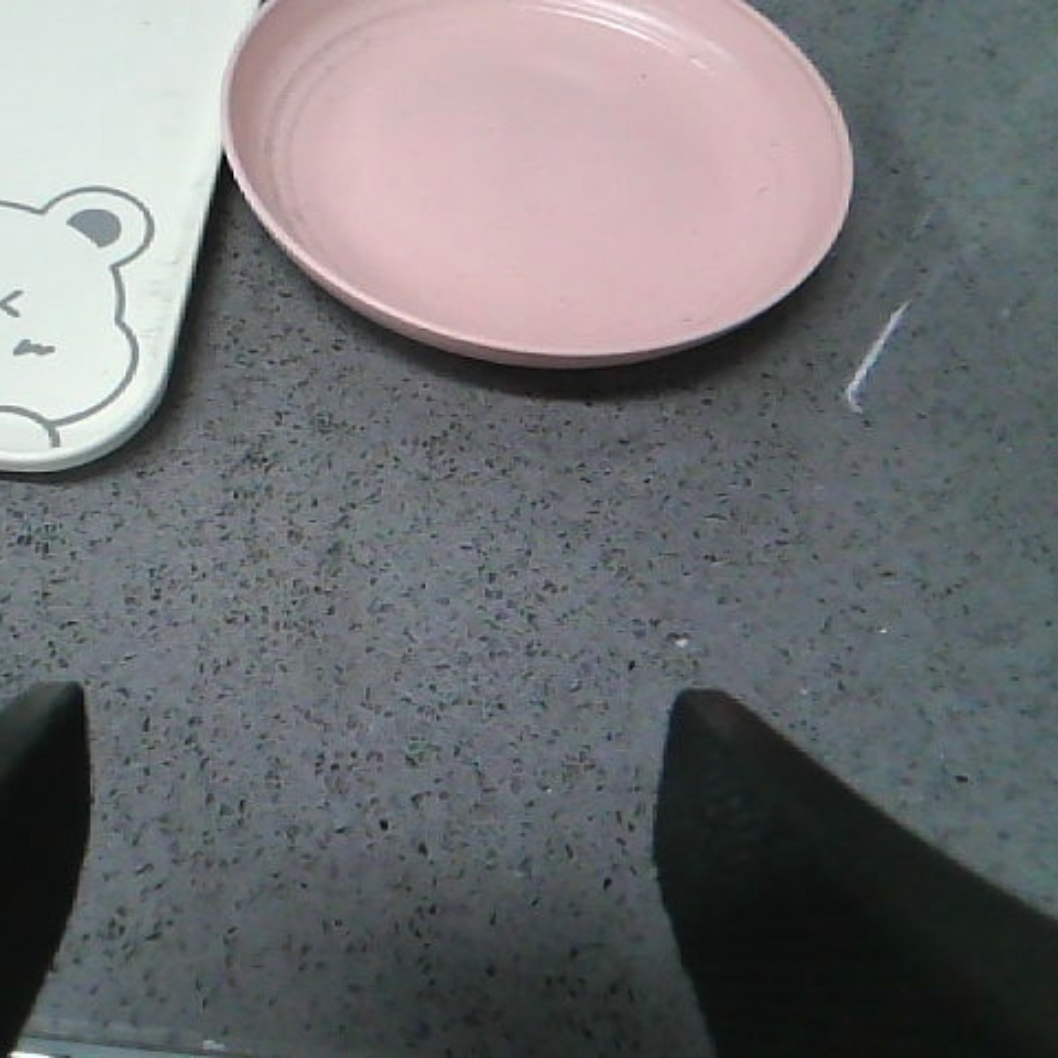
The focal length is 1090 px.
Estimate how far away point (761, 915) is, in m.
0.095
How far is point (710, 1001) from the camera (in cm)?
10.7
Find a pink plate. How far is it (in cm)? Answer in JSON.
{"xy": [527, 181], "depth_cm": 36.3}
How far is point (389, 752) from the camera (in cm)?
26.2
